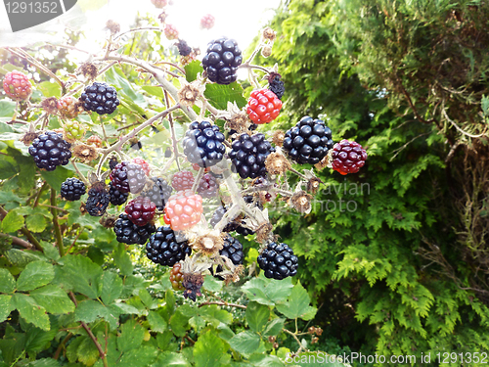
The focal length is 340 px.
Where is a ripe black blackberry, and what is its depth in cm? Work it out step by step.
Location: (308, 141)
Edge pixels: (288, 154), (329, 128)
Span in the image = √((329 - 288)² + (154 - 128)²) = 49 px
Actual span ≈ 2.2 cm
Distance = focal length × actual span / span in the image = 340 × 2.2 / 49 = 15.3 cm
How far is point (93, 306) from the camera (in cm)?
24.1
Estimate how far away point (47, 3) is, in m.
0.136
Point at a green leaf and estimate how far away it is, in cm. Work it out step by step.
Location: (268, 290)
Edge pixels: (243, 290), (291, 290)
Span in the image = 291 - 243 = 48 px
Actual span ≈ 3.9 cm
Distance = focal length × actual span / span in the image = 340 × 3.9 / 48 = 27.6 cm
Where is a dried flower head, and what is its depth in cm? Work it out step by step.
Location: (208, 243)
Edge pixels: (192, 246), (223, 240)
Span in the image = √((223 - 192)² + (246 - 240)²) = 32 px
Actual span ≈ 1.3 cm
Distance = focal length × actual span / span in the image = 340 × 1.3 / 32 = 13.8 cm
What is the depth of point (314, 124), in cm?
15.5
